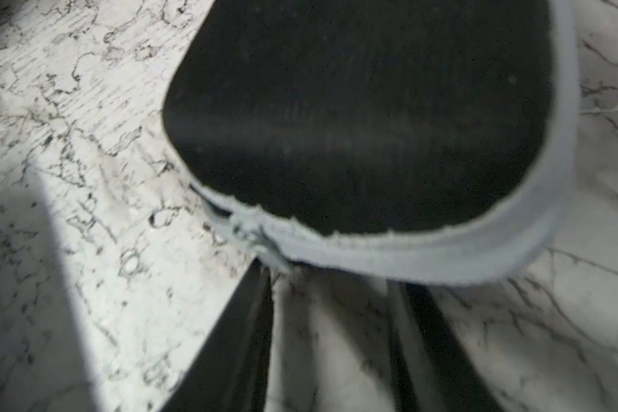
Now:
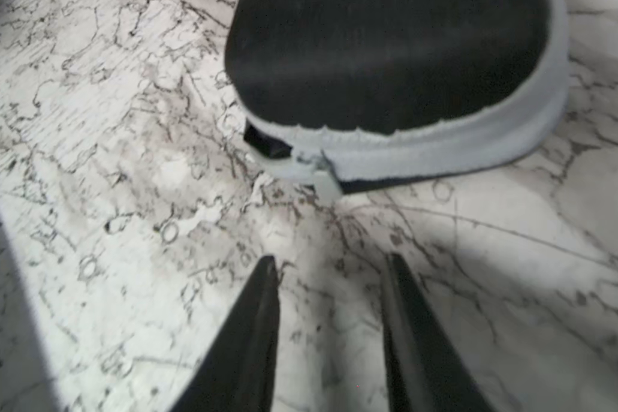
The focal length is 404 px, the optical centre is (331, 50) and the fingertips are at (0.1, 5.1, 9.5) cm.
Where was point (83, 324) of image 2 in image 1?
[124, 325]
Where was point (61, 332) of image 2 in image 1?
[99, 332]
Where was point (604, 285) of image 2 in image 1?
out of view
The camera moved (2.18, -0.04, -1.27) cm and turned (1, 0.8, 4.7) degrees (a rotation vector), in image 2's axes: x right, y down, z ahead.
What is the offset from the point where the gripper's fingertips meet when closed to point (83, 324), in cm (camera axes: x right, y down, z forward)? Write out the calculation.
In image 1: (124, 325)
Lens distortion: small
Corrected for the turn = (124, 325) rotated by (-1, -0.8, -4.7) degrees = (138, 354)
Parallax in x = 138 - 83 = 55 px
Pixels from centre = 138 - 331 = -193 px
Depth = (focal length * move right - pixels from centre * move ahead) / parallax = (404 * 2.18 - (-193) * (-1.27)) / 55 = (880.72 - 245.11) / 55 = 635.61 / 55 = 11.6 cm
Right of the camera ~ -7.1 cm
Down from the camera ~ 7.4 cm
Offset = (right, down, depth) - fingertips = (-7.1, 7.4, 11.6) - (0.1, 5.1, 9.5) = (-7.2, 2.3, 2.1) cm
Would closing now pinch that exact spot? no
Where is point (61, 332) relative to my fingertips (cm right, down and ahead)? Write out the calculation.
In image 1: (99, 332)
Lens distortion: small
Corrected for the turn = (99, 332) rotated by (-1, -0.8, -4.7) degrees = (113, 364)
Parallax in x = 113 - 61 = 52 px
Pixels from centre = 113 - 331 = -218 px
Depth = (focal length * move right - pixels from centre * move ahead) / parallax = (404 * 2.18 - (-218) * (-1.27)) / 52 = (880.72 - 276.86) / 52 = 603.86 / 52 = 11.6 cm
Right of the camera ~ -7.8 cm
Down from the camera ~ 7.6 cm
Offset = (right, down, depth) - fingertips = (-7.8, 7.6, 11.6) - (0.1, 5.1, 9.5) = (-7.9, 2.5, 2.1) cm
Would closing now pinch that exact spot? no
